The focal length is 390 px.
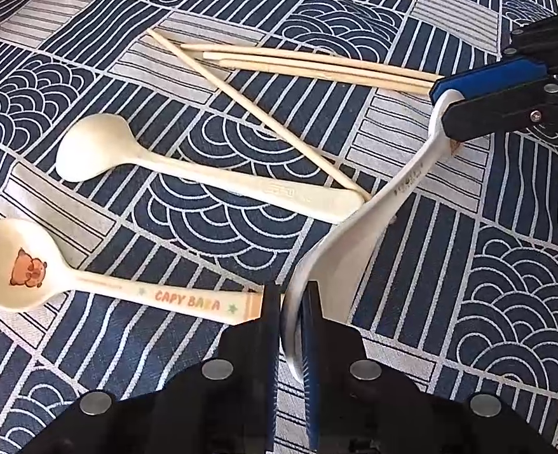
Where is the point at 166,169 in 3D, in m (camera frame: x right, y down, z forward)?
(-0.051, -0.026, 0.172)

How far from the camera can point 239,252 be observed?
0.535 ft

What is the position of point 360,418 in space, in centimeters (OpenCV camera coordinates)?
(1.6, 3.9, 7.2)

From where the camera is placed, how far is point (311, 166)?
18.3cm

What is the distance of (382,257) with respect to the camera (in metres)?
0.17

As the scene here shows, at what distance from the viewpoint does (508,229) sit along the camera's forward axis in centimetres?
17.3

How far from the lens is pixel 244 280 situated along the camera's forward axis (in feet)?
0.52

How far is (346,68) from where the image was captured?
8.25 inches

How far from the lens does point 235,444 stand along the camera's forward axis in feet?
0.23

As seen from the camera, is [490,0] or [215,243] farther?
[490,0]

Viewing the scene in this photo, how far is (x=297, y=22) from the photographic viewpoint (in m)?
0.23

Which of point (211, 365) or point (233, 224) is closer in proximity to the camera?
point (211, 365)

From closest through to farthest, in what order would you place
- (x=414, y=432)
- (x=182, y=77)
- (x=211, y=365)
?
1. (x=414, y=432)
2. (x=211, y=365)
3. (x=182, y=77)

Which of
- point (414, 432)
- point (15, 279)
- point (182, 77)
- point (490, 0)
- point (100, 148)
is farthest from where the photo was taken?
point (490, 0)

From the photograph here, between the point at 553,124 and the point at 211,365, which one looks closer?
the point at 211,365

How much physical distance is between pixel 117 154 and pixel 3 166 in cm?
7.7

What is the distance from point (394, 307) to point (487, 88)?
0.11 meters

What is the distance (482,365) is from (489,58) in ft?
0.69

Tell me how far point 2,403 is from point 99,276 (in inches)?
3.03

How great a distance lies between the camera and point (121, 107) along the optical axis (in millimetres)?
194

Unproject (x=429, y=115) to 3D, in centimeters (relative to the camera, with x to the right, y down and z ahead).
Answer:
(8.5, -6.2, 20.4)

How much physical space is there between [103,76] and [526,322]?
0.864 ft

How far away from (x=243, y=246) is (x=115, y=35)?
17.2 cm
